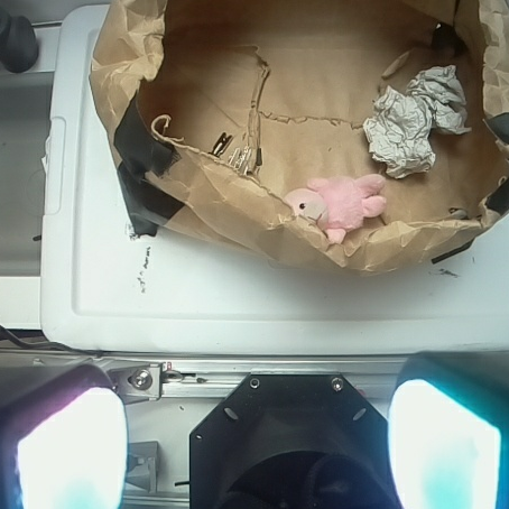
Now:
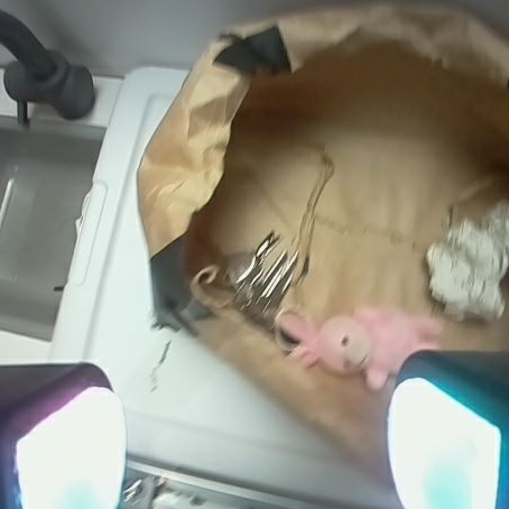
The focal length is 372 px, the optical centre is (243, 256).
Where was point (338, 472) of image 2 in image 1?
[323, 328]
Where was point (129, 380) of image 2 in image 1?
[119, 287]
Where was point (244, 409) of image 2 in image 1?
[230, 290]
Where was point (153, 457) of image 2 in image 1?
[154, 350]
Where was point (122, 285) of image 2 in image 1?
[96, 205]
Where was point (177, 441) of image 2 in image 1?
[174, 331]
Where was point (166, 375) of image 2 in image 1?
[153, 275]
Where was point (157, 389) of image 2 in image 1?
[147, 290]
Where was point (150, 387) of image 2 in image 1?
[140, 289]
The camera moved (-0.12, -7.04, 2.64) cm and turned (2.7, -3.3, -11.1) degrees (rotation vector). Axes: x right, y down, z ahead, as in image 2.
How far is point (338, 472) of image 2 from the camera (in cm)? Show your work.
Match in image 1: (323, 328)
Lens distortion: too large to triangulate
Estimated depth ~ 25.2 cm
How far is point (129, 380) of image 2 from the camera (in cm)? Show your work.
Match in image 1: (119, 287)
Lens distortion: small
With the camera's turn undone = (119, 287) rotated by (-2.7, 3.3, 11.1) degrees = (137, 282)
Shift in y = 282 - 380 = -98 px
Pixels from centre = 282 - 256 = 26 px
Depth = (focal length * move down - pixels from centre * move ahead) / shift = (372 * (-7.04) - 26 * 2.64) / (-98) = (-2618.88 - 68.64) / (-98) = -2687.52 / (-98) = 27.4 cm
